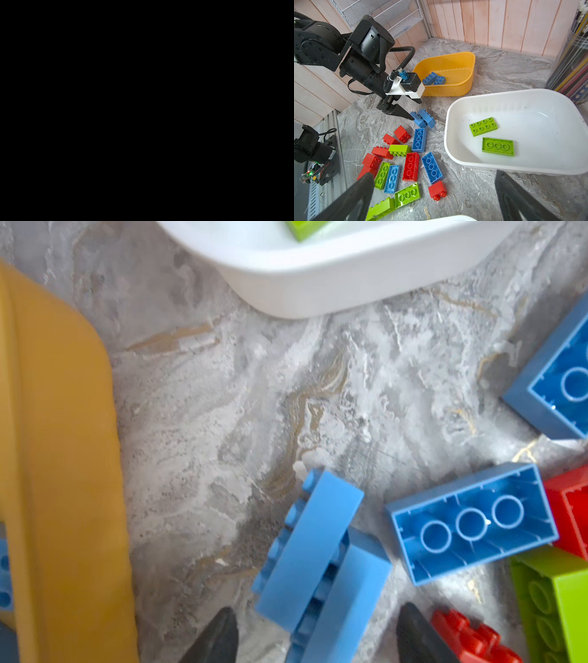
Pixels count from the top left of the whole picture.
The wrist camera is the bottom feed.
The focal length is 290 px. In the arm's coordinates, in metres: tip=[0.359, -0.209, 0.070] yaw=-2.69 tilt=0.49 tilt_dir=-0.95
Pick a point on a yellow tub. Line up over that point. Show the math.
Yellow tub: at (46, 458)
Where the gripper would land: (318, 588)
Gap right in the picture ≈ -0.097 m
Gap up in the picture ≈ 0.050 m
Picture right, in the arm's axes = (cos(yaw), sin(yaw)) = (cos(-2.69), sin(-2.69)) = (-0.900, -0.436)
Picture up, in the arm's axes = (-sin(yaw), cos(yaw)) = (0.436, -0.900)
Move = gap right * picture right + gap up * picture up = -0.097 * (-0.900, -0.436) + 0.050 * (0.436, -0.900) = (0.109, -0.003) m
Target = tip + move = (0.359, -0.209) + (0.109, -0.003) = (0.468, -0.212) m
Length of the move = sqrt(0.109^2 + (-0.003)^2) = 0.109 m
Lined up before moving (within 0.02 m)? 0.109 >= 0.02, so no
